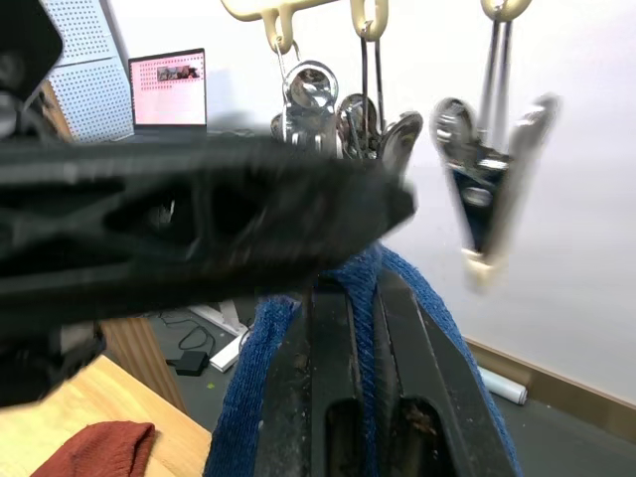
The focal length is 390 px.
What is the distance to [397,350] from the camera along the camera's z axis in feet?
0.214

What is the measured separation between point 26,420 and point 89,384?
0.177 feet

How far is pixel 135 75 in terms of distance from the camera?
1269 mm

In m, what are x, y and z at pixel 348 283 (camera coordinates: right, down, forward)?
(0.006, 0.010, 0.082)

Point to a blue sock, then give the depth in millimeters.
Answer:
(364, 304), 79 millimeters

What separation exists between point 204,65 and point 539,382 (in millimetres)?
1247

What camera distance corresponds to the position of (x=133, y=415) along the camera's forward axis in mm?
336

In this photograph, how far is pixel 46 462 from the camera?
0.978ft

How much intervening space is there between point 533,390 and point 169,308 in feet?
3.847

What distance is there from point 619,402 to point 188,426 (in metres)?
0.970

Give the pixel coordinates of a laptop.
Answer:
[166, 87]

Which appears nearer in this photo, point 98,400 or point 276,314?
point 276,314

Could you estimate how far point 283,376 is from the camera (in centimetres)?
6.3

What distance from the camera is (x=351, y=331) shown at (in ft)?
0.227

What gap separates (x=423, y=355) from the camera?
64 mm

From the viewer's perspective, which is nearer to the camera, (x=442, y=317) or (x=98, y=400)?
(x=442, y=317)

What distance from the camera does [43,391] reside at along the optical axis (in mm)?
76

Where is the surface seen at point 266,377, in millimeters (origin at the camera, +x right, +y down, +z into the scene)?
(-8, 23, 63)
